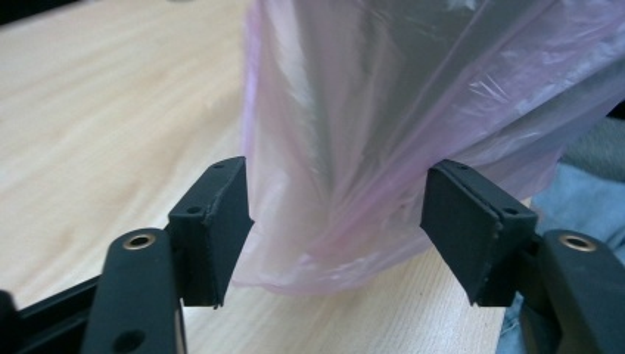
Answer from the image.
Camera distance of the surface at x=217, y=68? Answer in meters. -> Roughly 0.346 meters.
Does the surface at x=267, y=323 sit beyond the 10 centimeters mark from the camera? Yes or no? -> Yes.
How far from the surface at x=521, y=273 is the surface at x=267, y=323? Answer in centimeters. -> Roughly 14.0 centimeters.
